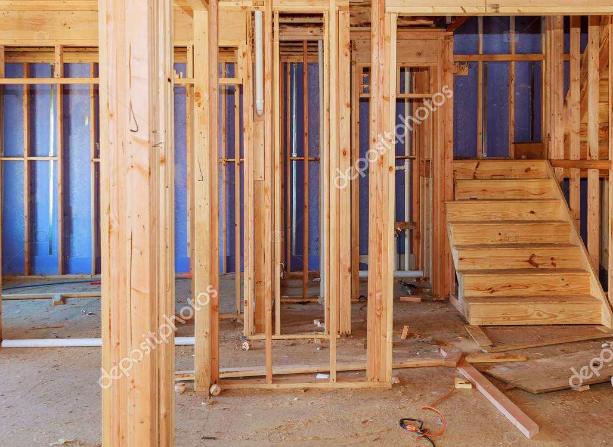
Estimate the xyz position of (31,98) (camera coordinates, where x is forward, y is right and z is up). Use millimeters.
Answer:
(9026, -4117, 1894)

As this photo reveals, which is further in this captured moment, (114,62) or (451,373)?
(451,373)

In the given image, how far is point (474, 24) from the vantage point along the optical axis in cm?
813

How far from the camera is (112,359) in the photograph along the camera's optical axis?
2.70m

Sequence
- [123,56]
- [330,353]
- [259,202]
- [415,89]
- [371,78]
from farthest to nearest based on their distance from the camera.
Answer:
1. [415,89]
2. [259,202]
3. [330,353]
4. [371,78]
5. [123,56]

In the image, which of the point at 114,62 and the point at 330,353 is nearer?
the point at 114,62

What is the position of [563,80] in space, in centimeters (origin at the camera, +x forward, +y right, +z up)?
(687, 312, 174)

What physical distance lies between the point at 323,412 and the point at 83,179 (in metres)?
6.71

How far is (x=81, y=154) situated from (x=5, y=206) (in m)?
1.38

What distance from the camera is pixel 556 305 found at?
5590 millimetres

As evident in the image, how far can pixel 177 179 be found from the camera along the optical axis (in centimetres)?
929

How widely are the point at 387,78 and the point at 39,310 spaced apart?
16.3 ft

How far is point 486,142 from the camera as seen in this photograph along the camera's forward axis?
330 inches

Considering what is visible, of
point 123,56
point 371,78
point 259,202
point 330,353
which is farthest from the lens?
point 259,202

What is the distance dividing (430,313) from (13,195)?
662cm

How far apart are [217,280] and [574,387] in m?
2.64

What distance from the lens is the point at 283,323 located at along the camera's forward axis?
6141mm

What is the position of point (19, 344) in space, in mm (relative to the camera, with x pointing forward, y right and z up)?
(5465, -2586, -1093)

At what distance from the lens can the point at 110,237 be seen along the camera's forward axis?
2677mm

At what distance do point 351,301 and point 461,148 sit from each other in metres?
3.12

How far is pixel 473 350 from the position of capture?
16.2 feet

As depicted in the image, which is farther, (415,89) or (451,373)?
(415,89)

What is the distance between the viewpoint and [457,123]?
27.8 ft
